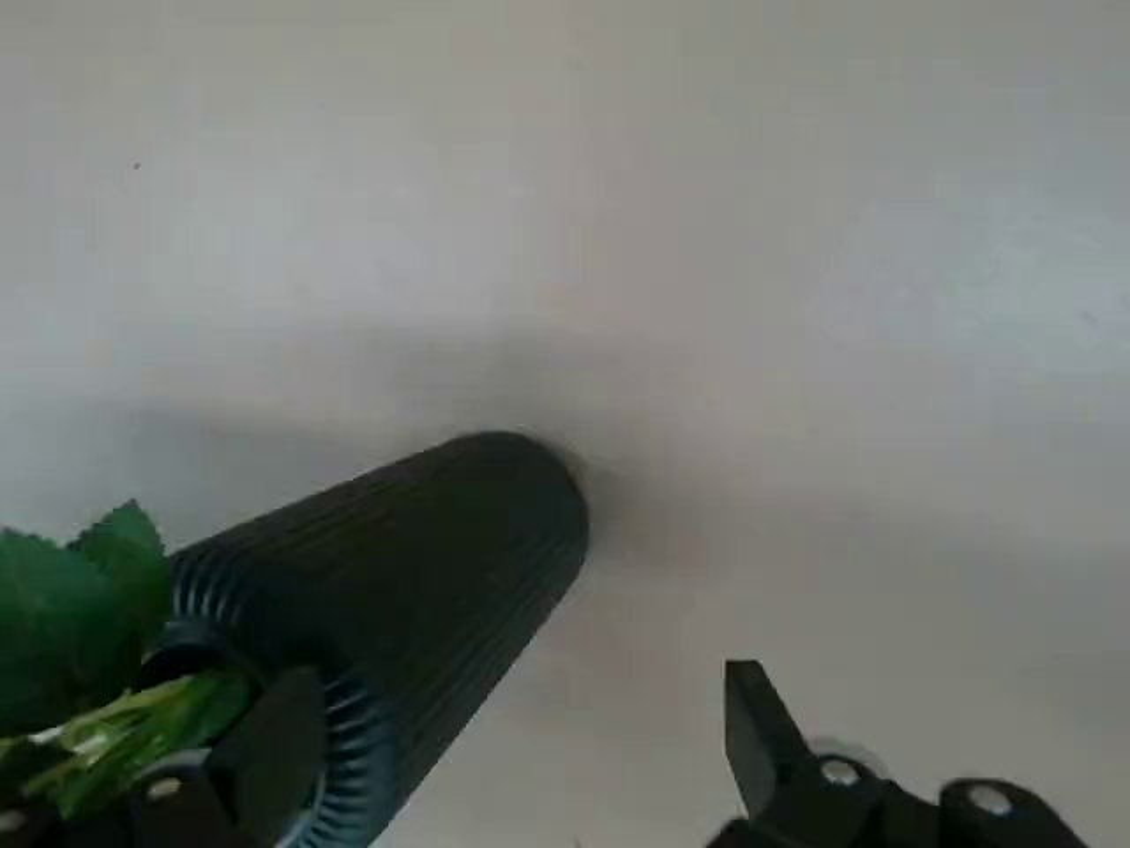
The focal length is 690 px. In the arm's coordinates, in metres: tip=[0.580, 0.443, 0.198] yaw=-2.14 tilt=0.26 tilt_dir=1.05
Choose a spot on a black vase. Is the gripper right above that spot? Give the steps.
Black vase: pixel (398, 610)
Spot straight below the gripper: (647, 491)
Gap right in the image ≈ -0.046 m
Gap up in the image ≈ 0.000 m
Image right, in the arm's axes = (cos(yaw), sin(yaw)) = (cos(-2.14), sin(-2.14)) = (-0.539, -0.842)
Image up, in the arm's axes = (-sin(yaw), cos(yaw)) = (0.842, -0.539)
Move = gap right × image right + gap up × image up = -0.046 × (-0.539, -0.842) + 0.000 × (0.842, -0.539) = (0.025, 0.039) m
Goal = tip + move = (0.580, 0.443) + (0.025, 0.039) = (0.605, 0.482) m
Distance to move = √(0.025² + 0.039²) = 0.046 m
Lined up (within 0.02 m)? 0.046 ≥ 0.02, so no
